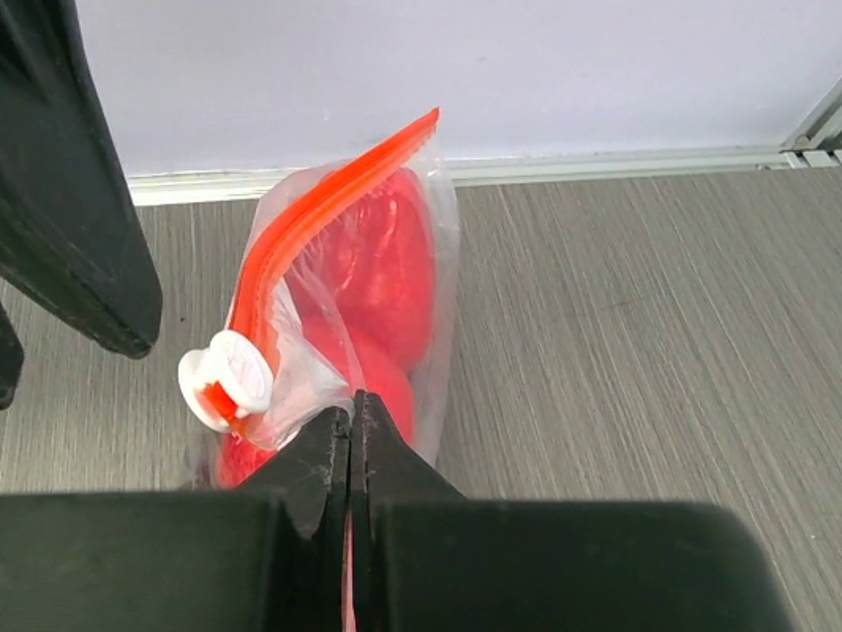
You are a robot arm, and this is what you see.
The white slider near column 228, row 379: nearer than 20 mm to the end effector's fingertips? No.
